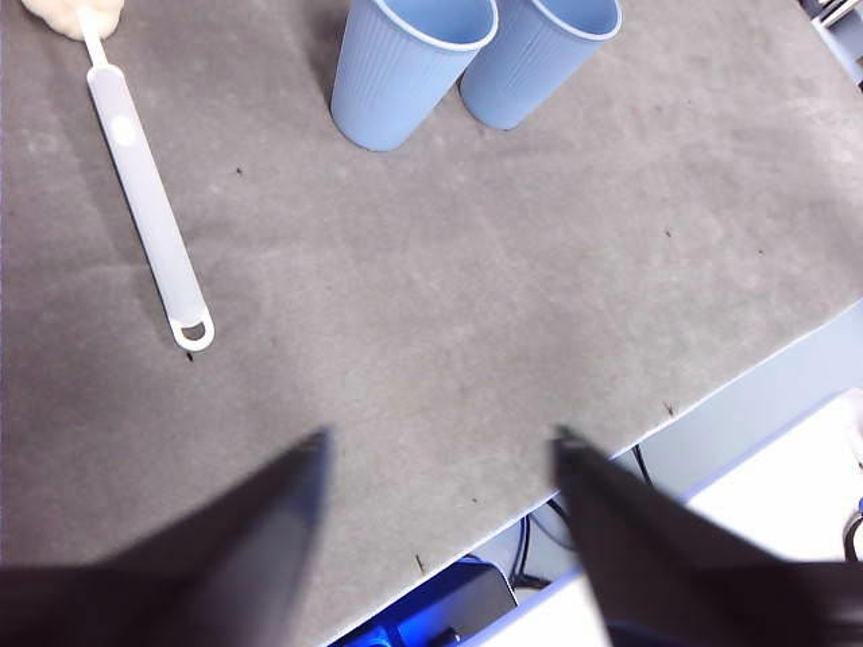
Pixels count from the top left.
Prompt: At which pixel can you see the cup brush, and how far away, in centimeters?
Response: (x=142, y=202), 31.8 centimetres

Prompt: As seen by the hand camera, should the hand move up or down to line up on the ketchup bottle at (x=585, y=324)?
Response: I can't spot any ketchup bottle.

